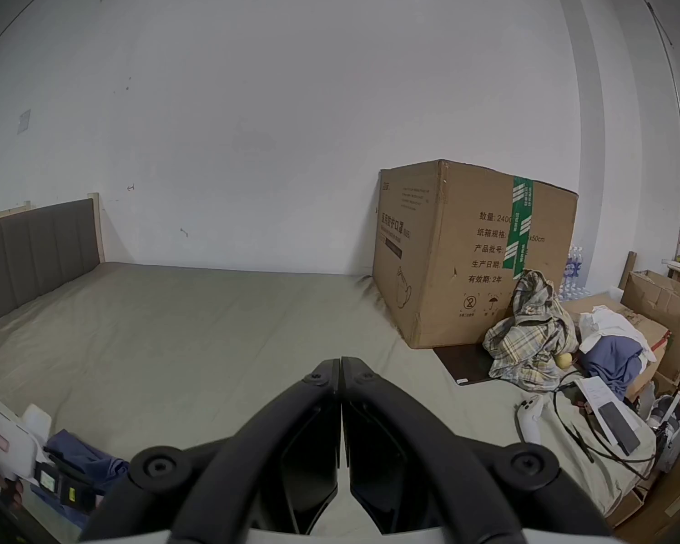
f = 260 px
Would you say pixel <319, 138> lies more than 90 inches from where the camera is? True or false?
false
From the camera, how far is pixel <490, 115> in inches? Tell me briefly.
Pixel <490, 115> sits 39.8 inches from the camera.
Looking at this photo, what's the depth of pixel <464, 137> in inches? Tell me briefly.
The z-distance from the camera to pixel <464, 137> is 41.3 inches.
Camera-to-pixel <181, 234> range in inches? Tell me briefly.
In camera coordinates, pixel <181, 234> has a depth of 43.7 inches.
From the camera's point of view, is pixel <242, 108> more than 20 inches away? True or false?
true
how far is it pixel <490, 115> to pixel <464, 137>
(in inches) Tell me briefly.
From pixel <490, 115> to pixel <464, 137> it is 8.8 inches.
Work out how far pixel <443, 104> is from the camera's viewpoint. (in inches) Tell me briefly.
From the lens, pixel <443, 104> is about 38.9 inches away.
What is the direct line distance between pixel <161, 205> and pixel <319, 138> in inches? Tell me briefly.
Going straight from pixel <161, 205> to pixel <319, 138> covers 32.8 inches.
